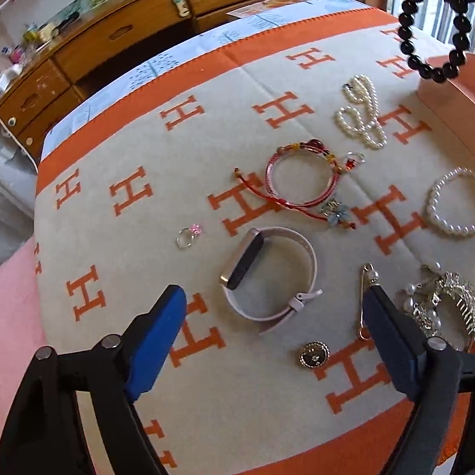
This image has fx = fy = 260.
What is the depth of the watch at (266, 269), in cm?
16.9
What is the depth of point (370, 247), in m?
0.180
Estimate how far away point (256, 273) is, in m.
0.184
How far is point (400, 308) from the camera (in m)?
0.159
